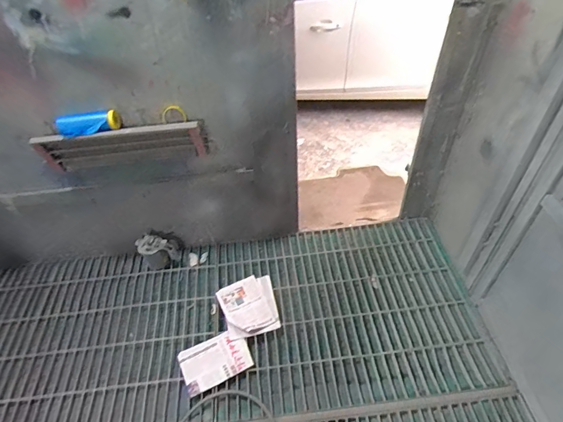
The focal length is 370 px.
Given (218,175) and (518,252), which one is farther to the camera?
(218,175)

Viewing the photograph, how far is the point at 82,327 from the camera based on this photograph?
1745 millimetres

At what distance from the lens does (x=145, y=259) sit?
6.511 feet

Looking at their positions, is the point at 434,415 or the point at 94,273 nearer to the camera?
the point at 434,415

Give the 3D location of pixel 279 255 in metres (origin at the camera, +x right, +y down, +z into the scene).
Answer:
(-0.009, 0.239, 1.985)

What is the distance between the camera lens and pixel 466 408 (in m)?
1.388

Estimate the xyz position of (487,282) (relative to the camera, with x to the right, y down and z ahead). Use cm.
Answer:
(86.5, 30.0, 156.6)

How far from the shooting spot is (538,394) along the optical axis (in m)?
1.309

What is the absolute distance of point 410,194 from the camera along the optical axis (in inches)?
76.75

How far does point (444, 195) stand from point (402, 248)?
1.130 feet

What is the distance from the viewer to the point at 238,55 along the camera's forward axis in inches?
53.10

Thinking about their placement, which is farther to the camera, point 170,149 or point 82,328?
point 82,328

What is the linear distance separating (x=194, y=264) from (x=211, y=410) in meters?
0.733

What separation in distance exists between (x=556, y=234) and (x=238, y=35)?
1.229 meters

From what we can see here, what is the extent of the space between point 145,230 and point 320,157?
1.543m

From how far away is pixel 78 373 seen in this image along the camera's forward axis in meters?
1.579

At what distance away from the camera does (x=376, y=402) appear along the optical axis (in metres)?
1.431

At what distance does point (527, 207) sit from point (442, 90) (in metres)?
0.573

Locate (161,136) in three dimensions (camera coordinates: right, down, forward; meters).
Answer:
(-0.467, -0.291, 1.450)

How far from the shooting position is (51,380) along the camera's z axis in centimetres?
156.4

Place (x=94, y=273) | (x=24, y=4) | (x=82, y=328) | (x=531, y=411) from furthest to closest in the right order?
1. (x=94, y=273)
2. (x=82, y=328)
3. (x=531, y=411)
4. (x=24, y=4)

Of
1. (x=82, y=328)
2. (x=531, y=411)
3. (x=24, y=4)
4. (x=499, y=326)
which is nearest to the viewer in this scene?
(x=24, y=4)

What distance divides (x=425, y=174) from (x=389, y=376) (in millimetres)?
953
